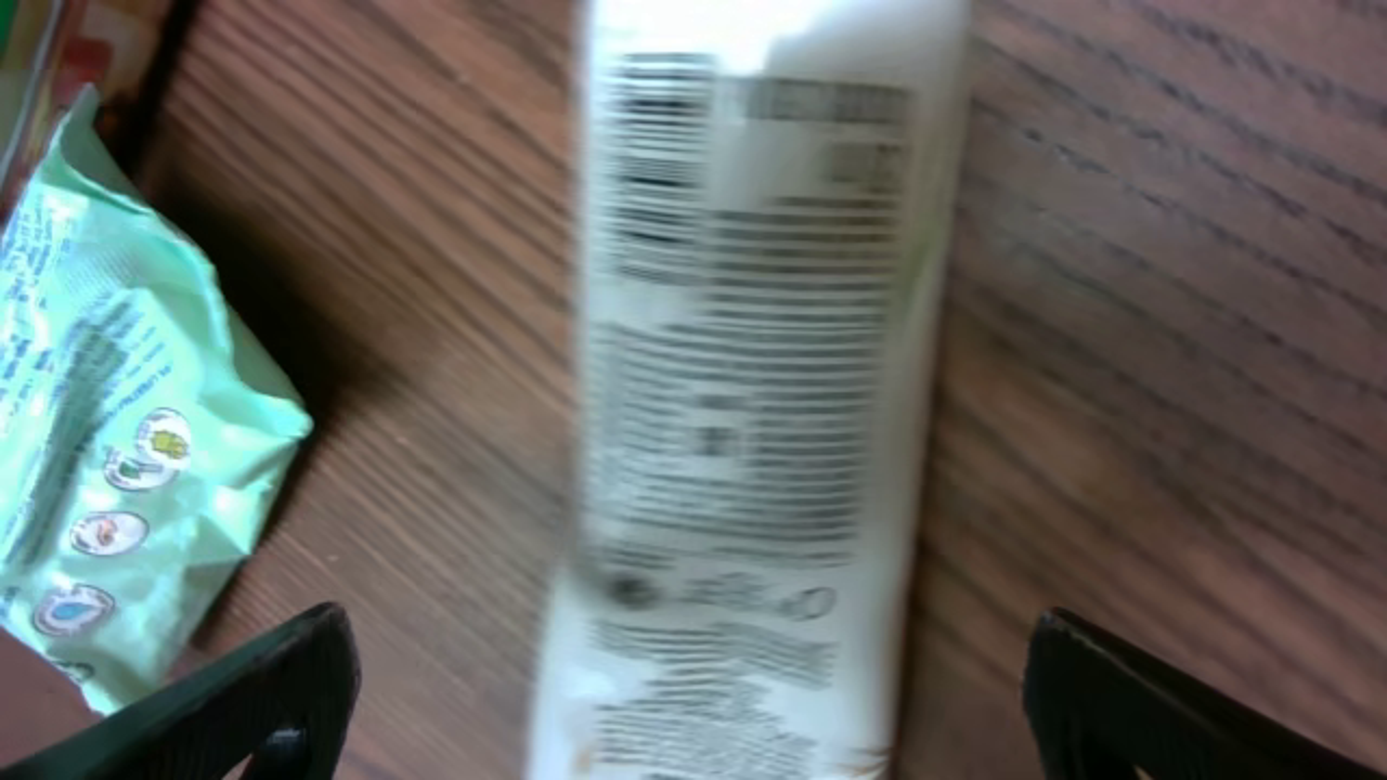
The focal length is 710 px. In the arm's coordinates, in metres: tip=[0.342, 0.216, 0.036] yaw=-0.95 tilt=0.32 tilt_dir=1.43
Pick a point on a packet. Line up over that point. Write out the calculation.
Packet: pixel (157, 423)
Where the gripper would land: (706, 598)
Offset right in the image ≈ -0.107 m
Offset up in the image ≈ 0.019 m
Image right, in the arm's axes = (cos(yaw), sin(yaw)) = (cos(-0.95), sin(-0.95)) = (0.582, -0.813)
Image up, in the arm's axes = (-sin(yaw), cos(yaw)) = (0.813, 0.582)
Move = offset right × image right + offset up × image up = -0.107 × (0.582, -0.813) + 0.019 × (0.813, 0.582) = (-0.047, 0.098) m
Goal = tip + move = (0.342, 0.216) + (-0.047, 0.098) = (0.295, 0.314) m
Length of the move = √((-0.047)² + 0.098²) = 0.109 m
Lined up already (within 0.02 m)? 0.109 ≥ 0.02, so no
